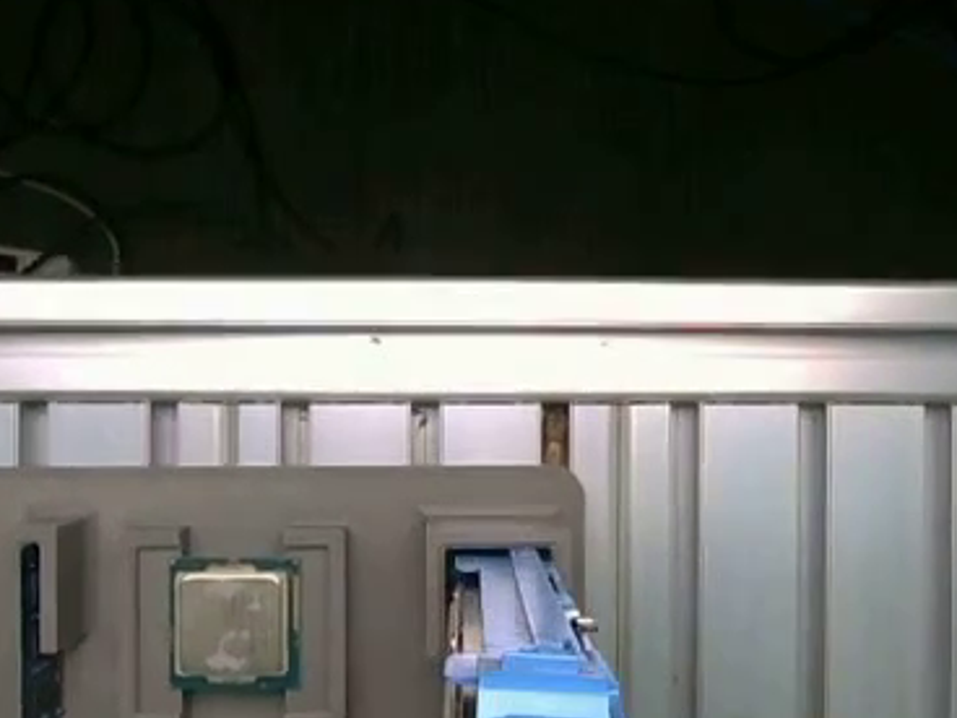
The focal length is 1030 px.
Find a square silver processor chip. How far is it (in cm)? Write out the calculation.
Location: (232, 607)
Edge pixels: (232, 563), (232, 682)
Apparent size = 682 - 563 = 119 px
Actual size: about 3.4 cm
Distance = focal length * actual size / apparent size = 1030 * 3.4 / 119 = 29.4 cm
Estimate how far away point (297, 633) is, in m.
0.296
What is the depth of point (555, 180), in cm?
115.1
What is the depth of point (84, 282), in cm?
31.5
